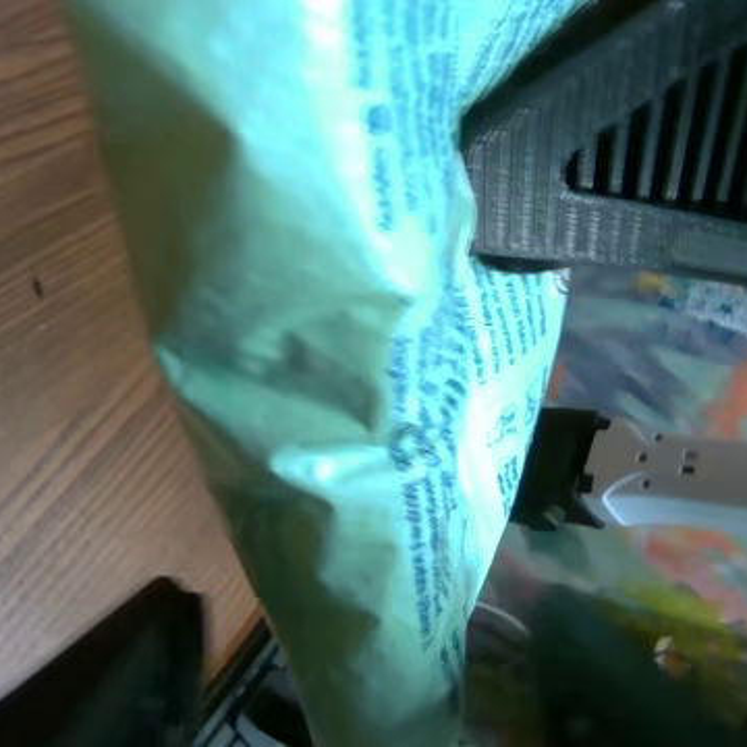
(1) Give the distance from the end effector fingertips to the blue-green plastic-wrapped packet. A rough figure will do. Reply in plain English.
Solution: Roughly 2 inches.
